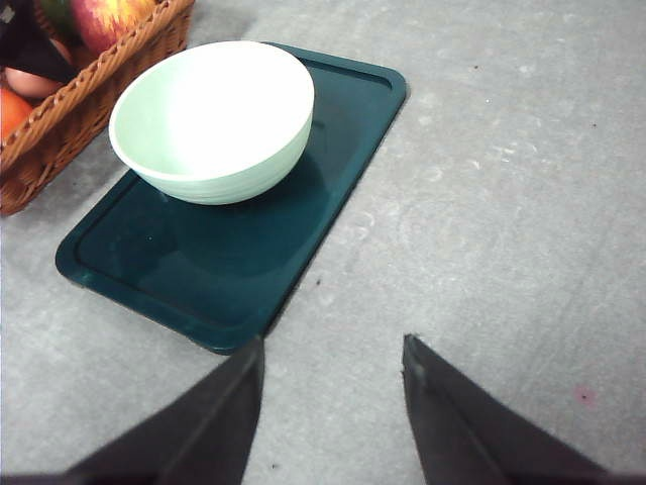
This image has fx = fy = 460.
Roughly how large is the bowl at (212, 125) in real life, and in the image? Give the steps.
True size ≈ 12.9 cm
Edge pixels: (109, 123), (310, 123)
Size in pixels = 310 - 109 = 201 px
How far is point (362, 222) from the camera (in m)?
0.311
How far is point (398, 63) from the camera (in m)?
0.403
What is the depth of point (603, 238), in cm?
28.8
